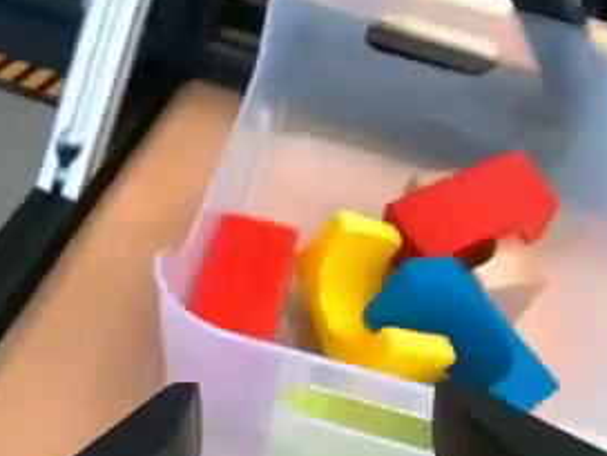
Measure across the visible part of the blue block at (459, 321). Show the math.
Physical size ≈ 6.3 cm
Edge pixels: (389, 279), (557, 381)
Size in the image = √((557 − 389)² + (381 − 279)²) = 197 px
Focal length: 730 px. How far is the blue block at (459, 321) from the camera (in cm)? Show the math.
Distance = focal length × physical size / size in the image = 730 × 6.3 / 197 = 23.3 cm
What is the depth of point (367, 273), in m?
0.26
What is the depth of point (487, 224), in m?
0.27
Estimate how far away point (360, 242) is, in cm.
25.8
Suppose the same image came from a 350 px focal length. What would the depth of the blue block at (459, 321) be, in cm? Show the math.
Distance = focal length × physical size / size in the image = 350 × 6.3 / 197 = 11.2 cm
